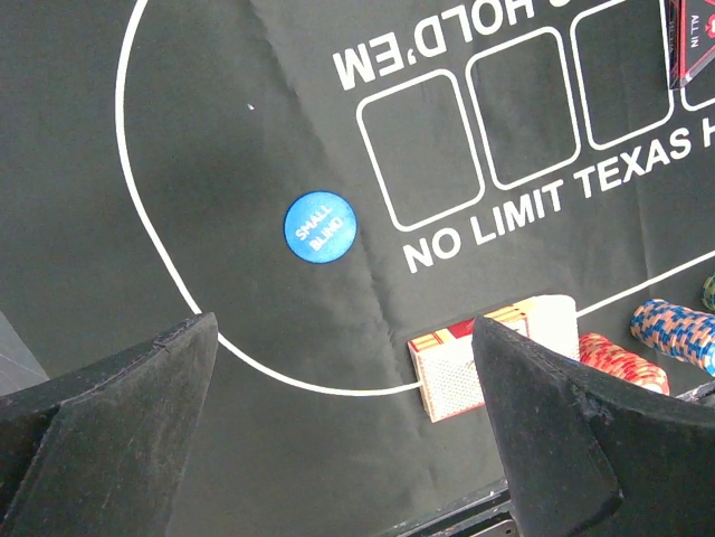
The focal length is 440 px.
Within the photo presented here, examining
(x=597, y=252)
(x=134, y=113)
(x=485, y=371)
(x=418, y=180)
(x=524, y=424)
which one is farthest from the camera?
(x=597, y=252)

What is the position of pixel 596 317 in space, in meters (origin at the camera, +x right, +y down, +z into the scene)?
(0.209, 0.038, 0.367)

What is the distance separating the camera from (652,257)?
0.360 m

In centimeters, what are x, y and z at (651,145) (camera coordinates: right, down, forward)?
(23.0, -9.6, 32.9)

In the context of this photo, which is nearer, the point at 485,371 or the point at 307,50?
the point at 485,371

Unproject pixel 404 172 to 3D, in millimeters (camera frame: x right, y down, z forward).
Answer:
(38, -68, 301)

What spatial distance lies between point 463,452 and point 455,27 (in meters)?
0.335

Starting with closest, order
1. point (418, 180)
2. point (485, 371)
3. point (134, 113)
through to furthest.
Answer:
point (485, 371) < point (134, 113) < point (418, 180)

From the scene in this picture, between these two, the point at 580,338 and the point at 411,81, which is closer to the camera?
the point at 411,81

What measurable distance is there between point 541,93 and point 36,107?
12.65 inches

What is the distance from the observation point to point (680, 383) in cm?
40.9

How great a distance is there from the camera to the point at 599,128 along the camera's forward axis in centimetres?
31.7

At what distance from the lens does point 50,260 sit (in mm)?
277

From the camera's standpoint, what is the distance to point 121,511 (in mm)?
89

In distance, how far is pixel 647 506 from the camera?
0.214 ft

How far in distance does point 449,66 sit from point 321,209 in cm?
12.6

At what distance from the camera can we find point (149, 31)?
0.823ft

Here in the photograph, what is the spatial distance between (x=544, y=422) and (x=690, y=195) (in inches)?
14.02

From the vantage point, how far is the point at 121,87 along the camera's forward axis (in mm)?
256

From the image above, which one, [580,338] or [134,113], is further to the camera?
[580,338]

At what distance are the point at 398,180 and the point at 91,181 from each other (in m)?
0.197

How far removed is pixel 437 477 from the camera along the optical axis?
1.272ft

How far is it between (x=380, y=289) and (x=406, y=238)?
0.136 feet
